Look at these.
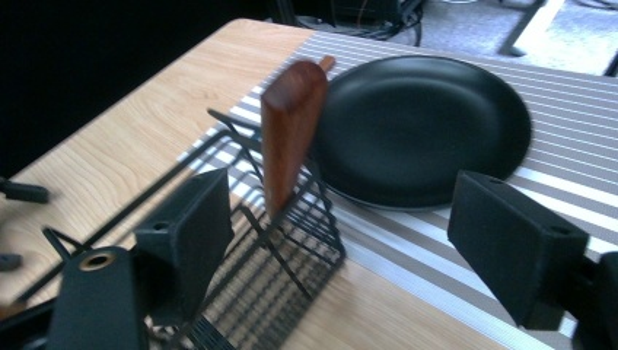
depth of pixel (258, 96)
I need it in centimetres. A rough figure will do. 42
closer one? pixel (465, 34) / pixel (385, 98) pixel (385, 98)
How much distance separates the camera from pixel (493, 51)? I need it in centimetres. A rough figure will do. 125
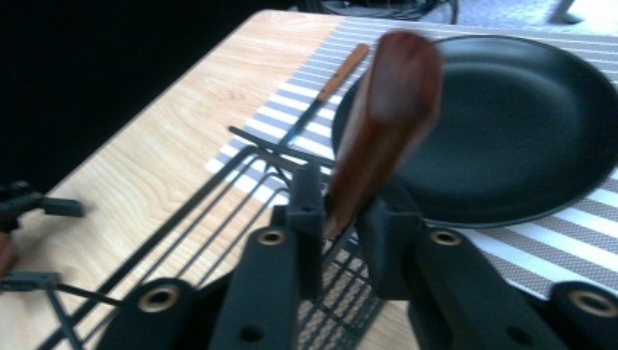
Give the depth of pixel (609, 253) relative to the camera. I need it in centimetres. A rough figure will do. 19
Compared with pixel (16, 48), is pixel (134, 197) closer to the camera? yes
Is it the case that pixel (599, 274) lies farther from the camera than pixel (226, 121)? no
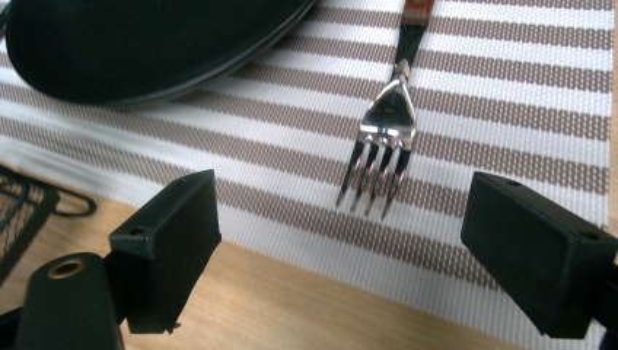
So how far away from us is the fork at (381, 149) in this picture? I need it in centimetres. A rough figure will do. 14
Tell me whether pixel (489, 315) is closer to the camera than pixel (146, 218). no
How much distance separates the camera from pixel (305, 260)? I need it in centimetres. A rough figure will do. 13
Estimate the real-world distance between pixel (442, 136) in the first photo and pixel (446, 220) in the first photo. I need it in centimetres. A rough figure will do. 9
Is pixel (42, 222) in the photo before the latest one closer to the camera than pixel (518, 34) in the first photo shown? yes
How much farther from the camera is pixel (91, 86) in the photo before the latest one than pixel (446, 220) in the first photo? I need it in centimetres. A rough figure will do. 64
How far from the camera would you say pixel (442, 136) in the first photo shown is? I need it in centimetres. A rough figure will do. 30
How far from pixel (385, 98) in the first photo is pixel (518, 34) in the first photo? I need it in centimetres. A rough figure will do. 131
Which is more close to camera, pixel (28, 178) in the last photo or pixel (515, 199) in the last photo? pixel (515, 199) in the last photo
